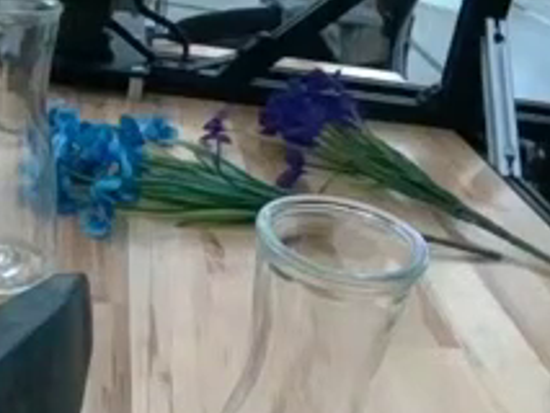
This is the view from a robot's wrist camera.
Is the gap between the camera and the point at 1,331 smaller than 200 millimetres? yes
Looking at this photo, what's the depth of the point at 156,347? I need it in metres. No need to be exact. 0.42 metres
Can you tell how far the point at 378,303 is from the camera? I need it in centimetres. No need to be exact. 22 centimetres
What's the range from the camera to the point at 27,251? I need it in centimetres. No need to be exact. 44 centimetres
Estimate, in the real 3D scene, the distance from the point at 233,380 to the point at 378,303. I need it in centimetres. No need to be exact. 20 centimetres
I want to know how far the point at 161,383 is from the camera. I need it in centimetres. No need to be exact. 39 centimetres
